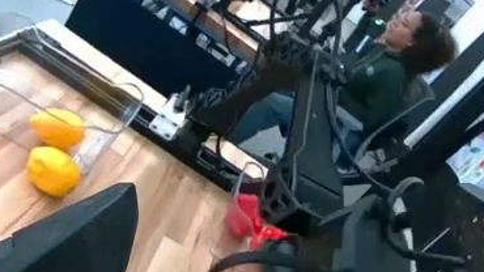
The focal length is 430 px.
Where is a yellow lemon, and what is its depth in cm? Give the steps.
Location: (54, 173)
Edges: (32, 151), (69, 188)
Span in the image = √((69 − 32)² + (188 − 151)²) = 52 px
True span ≈ 7.4 cm
Depth = focal length × true span ÷ span in the image = 430 × 7.4 ÷ 52 = 61.2 cm
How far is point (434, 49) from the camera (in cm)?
215.5
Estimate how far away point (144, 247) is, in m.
0.629
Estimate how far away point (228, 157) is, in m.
0.950
